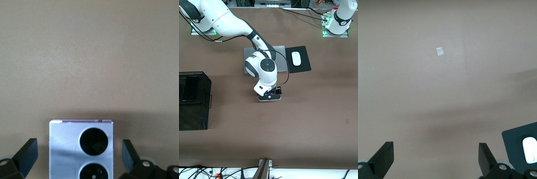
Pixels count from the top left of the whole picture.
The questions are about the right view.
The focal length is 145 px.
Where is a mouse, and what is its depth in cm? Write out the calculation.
Location: (531, 150)
Edges: (529, 137), (533, 163)
Apparent size = sqrt((533 - 529)**2 + (163 - 137)**2) = 26 px
Real size ~ 11.0 cm
Depth = focal length * real size / apparent size = 145 * 11.0 / 26 = 61.3 cm
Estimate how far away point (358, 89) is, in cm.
59.3
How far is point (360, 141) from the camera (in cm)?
61.6
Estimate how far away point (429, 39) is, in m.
0.56
